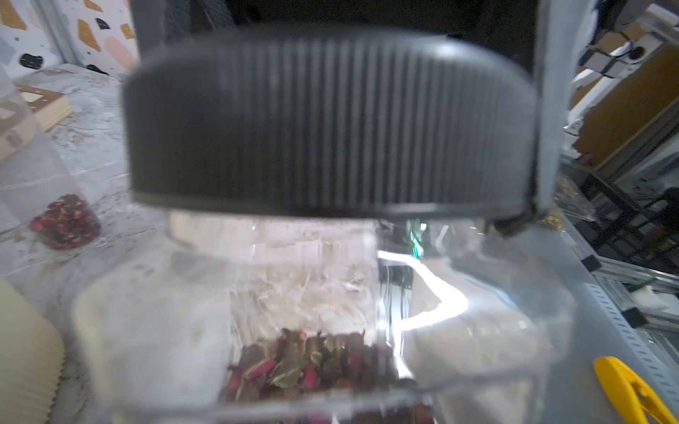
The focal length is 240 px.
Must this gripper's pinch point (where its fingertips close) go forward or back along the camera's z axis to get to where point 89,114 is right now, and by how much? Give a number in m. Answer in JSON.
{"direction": "forward", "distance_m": 0.343}

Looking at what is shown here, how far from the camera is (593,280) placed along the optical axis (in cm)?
53.3

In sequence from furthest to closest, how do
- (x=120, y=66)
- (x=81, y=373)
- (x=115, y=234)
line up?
(x=120, y=66) > (x=115, y=234) > (x=81, y=373)

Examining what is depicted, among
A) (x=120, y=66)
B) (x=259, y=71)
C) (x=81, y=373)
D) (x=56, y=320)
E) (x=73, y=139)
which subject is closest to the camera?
(x=259, y=71)

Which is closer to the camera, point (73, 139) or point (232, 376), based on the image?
point (232, 376)

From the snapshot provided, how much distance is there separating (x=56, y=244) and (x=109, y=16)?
511mm

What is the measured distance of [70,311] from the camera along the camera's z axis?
24.3 cm

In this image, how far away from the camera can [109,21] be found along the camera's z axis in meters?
0.50

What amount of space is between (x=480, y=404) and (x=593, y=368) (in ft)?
0.85

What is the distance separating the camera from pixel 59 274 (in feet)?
0.86

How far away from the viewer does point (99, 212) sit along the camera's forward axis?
1.051 feet

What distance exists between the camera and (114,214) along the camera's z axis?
0.33m

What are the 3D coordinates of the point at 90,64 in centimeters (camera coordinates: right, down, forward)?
(-56.4, -33.8, 54.9)

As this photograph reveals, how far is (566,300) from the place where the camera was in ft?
1.50

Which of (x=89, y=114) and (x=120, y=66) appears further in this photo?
(x=120, y=66)

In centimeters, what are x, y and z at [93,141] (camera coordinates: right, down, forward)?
(-40.4, -12.5, 39.9)

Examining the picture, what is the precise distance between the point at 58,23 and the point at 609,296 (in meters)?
1.28

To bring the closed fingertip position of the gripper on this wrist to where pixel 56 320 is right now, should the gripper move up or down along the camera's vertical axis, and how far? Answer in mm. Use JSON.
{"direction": "down", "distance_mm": 42}

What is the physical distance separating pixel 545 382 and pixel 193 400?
1.465 ft

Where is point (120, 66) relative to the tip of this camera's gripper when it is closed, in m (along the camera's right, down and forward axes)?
(-0.498, -0.387, 0.458)

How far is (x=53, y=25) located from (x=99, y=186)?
0.44 metres

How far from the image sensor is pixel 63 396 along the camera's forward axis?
202mm

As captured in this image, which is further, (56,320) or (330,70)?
(56,320)

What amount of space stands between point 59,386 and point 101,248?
0.14m

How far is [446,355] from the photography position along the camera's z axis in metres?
0.29

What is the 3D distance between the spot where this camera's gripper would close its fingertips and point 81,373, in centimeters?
27.2

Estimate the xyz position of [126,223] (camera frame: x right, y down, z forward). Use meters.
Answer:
(-0.281, 0.003, 0.320)
